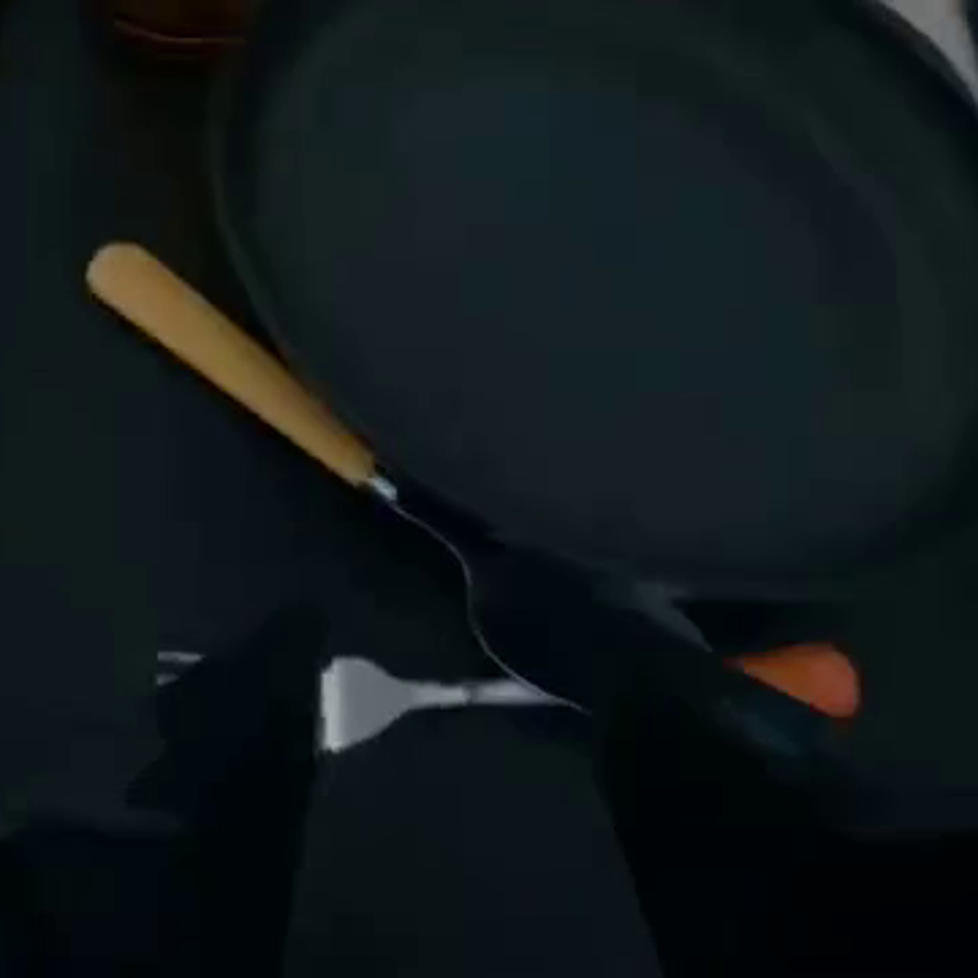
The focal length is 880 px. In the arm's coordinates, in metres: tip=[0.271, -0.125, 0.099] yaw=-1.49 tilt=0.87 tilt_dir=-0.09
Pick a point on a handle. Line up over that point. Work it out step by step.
Handle: at (131, 281)
Going straight down, the gripper lands at: (339, 798)
Error right in the image ≈ -0.061 m
Error up in the image ≈ 0.126 m
Image right, in the arm's axes = (cos(yaw), sin(yaw)) = (cos(-1.49), sin(-1.49)) = (0.081, -0.997)
Image up, in the arm's axes = (-sin(yaw), cos(yaw)) = (0.997, 0.081)
Move = error right * image right + error up * image up = -0.061 * (0.081, -0.997) + 0.126 * (0.997, 0.081) = (0.121, 0.071) m
New position = tip + move = (0.271, -0.125) + (0.121, 0.071) = (0.392, -0.054) m
Length of the move = sqrt(0.121^2 + 0.071^2) = 0.140 m
Lined up already (within 0.02 m)? 0.140 >= 0.02, so no
